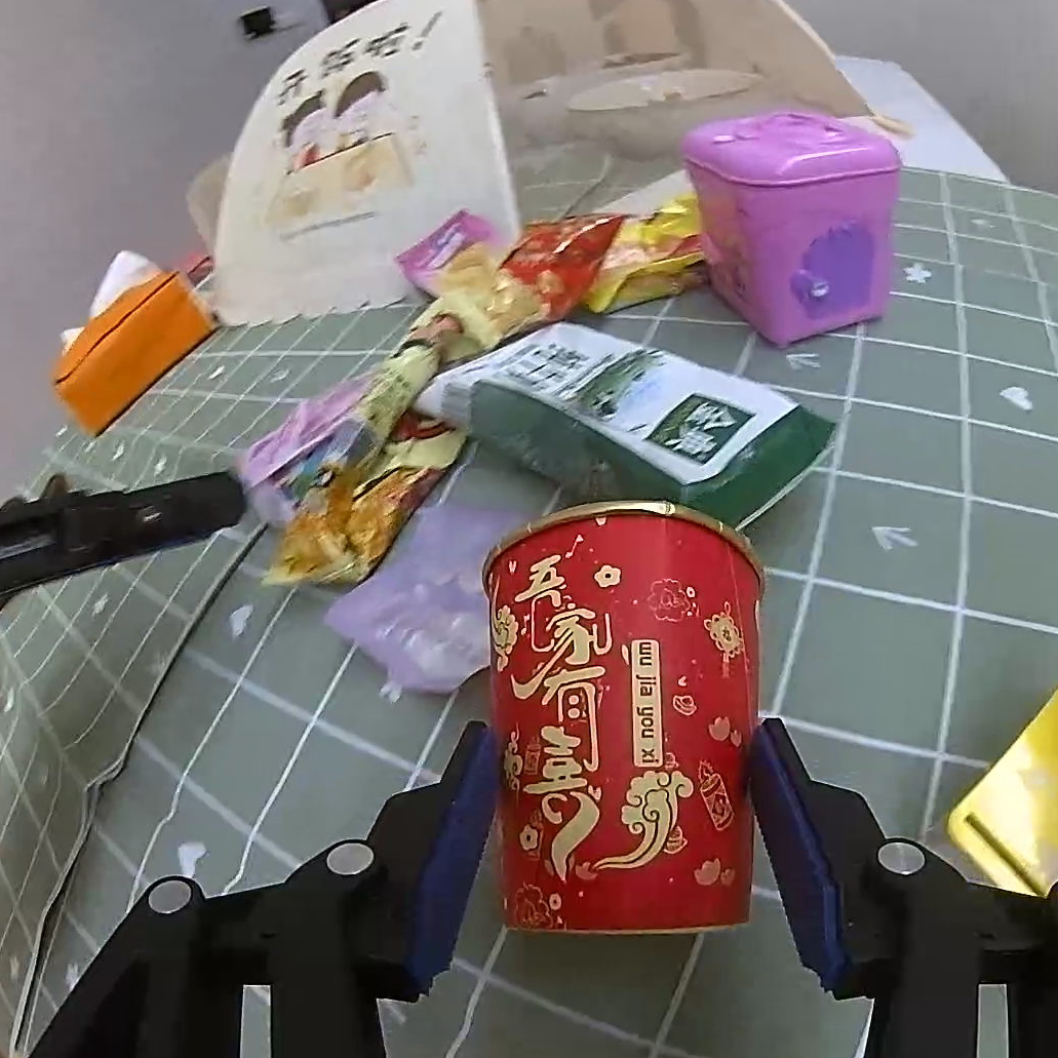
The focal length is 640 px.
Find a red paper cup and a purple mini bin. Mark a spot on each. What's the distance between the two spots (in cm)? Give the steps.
Red paper cup: at (628, 721), depth ≈ 11.0 cm
Purple mini bin: at (792, 229), depth ≈ 21.8 cm
Gap across the image ≈ 17.7 cm
Depth gap = 21.8 - 11.0 = 10.8 cm
Distance = sqrt(gap across the image^2 + depth gap^2) = sqrt(17.7^2 + 10.8^2) = 20.7 cm
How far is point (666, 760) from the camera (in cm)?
10.8
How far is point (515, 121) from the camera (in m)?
0.52
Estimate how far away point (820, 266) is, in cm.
23.6
